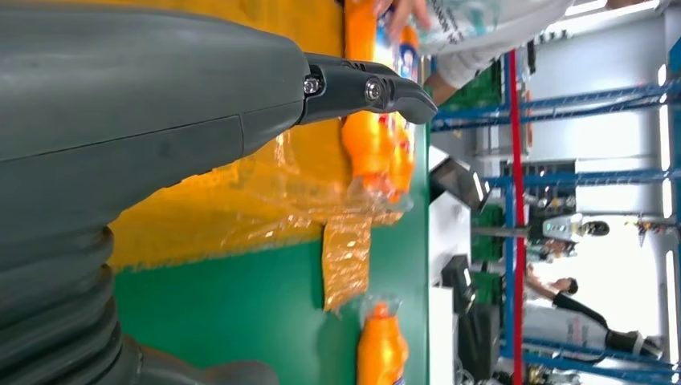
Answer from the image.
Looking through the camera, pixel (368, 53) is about 43.8 centimeters away.
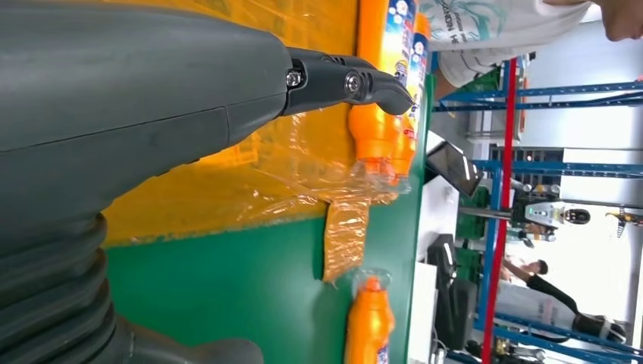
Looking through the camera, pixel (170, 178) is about 24.7 centimeters away.
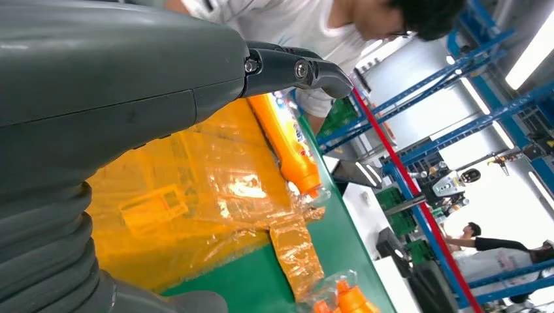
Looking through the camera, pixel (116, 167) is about 26.4 centimeters away.
